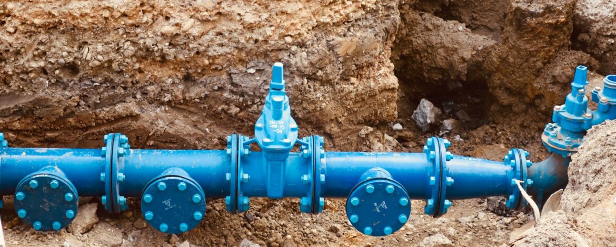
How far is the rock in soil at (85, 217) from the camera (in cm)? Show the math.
Edge pixels: (96, 202), (75, 235)
True span ≈ 20.1 cm
Span in the image = sqrt((96 - 75)^2 + (235 - 202)^2) = 39 px
Focal length ≈ 710 px
Distance = focal length * true span / span in the image = 710 * 20.1 / 39 = 365.9 cm
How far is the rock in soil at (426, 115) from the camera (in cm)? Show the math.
Edge pixels: (416, 107), (439, 125)
True span ≈ 21.8 cm
Span in the image = sqrt((439 - 416)^2 + (125 - 107)^2) = 29 px
Distance = focal length * true span / span in the image = 710 * 21.8 / 29 = 533.7 cm
